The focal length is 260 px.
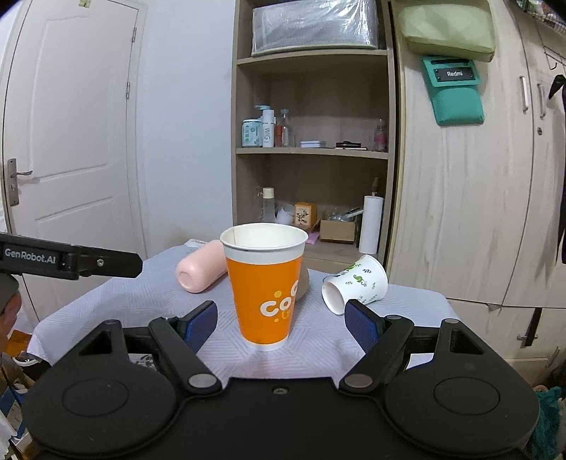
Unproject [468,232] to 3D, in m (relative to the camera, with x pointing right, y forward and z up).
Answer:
(0.485, 0.550, 0.033)

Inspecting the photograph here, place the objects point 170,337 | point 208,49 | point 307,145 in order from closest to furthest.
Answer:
point 170,337 → point 307,145 → point 208,49

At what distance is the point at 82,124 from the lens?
0.946 metres

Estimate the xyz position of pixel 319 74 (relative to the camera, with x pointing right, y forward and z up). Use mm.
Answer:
(143, 786, 606)

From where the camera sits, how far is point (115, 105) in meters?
1.105

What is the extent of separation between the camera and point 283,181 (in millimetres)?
1045

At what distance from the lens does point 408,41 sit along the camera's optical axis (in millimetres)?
410

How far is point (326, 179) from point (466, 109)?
60.7cm

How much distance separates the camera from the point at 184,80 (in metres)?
1.125

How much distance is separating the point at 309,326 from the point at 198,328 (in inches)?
10.10

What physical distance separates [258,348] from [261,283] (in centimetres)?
9.1

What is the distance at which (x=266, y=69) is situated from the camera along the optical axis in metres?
0.759

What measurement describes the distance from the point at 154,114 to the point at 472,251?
159.0 cm

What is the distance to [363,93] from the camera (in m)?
0.821

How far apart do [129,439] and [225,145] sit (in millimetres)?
1266

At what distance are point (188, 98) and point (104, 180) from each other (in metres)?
0.626

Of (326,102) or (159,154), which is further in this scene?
(159,154)

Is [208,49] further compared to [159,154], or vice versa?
[159,154]

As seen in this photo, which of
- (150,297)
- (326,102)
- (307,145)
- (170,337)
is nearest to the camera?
(170,337)

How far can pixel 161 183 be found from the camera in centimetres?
137.8

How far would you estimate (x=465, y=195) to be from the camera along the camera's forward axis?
52.8 cm

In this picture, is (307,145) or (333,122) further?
(333,122)

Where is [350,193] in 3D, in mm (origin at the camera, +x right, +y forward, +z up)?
(269, 968, 199)
